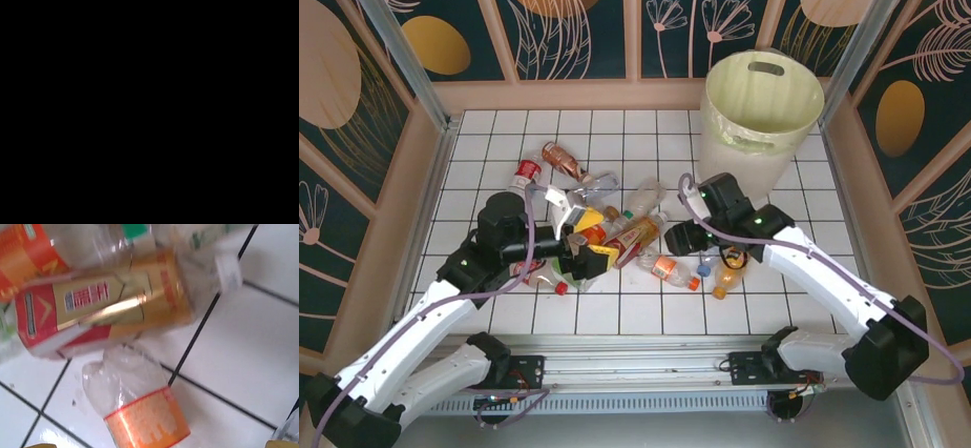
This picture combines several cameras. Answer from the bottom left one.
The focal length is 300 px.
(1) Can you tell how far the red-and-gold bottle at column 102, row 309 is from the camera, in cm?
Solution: 22.2 centimeters
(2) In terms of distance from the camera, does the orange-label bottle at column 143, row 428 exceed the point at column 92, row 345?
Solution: no
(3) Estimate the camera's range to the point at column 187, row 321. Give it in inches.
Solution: 9.2 inches
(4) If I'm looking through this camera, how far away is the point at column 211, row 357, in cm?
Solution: 25.7 centimeters
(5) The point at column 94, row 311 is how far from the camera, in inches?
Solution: 8.8 inches
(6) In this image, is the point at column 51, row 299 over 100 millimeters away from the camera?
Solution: yes
